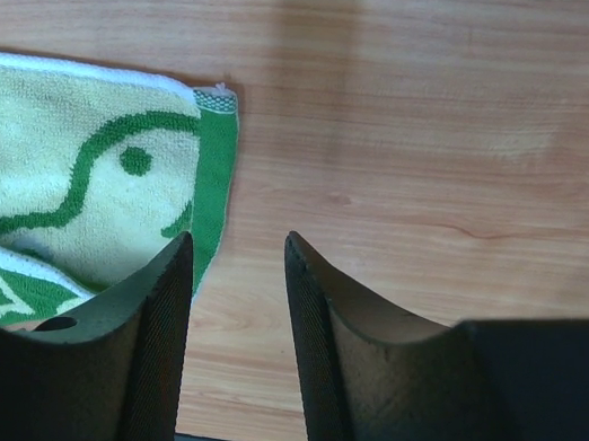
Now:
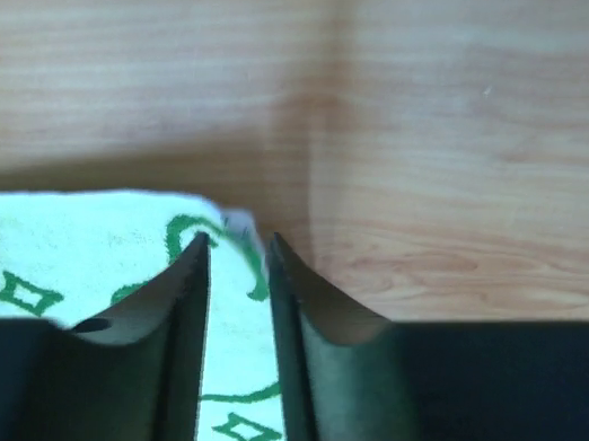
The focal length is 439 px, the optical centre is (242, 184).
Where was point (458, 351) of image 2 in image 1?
on the gripper
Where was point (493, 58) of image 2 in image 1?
out of view
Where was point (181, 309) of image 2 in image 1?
on the gripper
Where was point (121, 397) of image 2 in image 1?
on the gripper
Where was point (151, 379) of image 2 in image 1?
on the gripper
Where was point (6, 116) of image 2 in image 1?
out of view
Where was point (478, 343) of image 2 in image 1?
on the gripper
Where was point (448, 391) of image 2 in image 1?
on the gripper
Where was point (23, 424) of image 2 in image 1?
on the gripper
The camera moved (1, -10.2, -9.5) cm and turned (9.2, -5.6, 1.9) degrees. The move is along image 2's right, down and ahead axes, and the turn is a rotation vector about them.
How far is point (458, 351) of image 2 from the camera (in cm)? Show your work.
Same point in image 1: it moves with the camera, so can't triangulate
Depth by eye: about 3.3 cm
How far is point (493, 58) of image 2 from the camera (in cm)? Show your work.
Same point in image 1: out of view, so can't triangulate
Depth by eye: about 14.9 cm
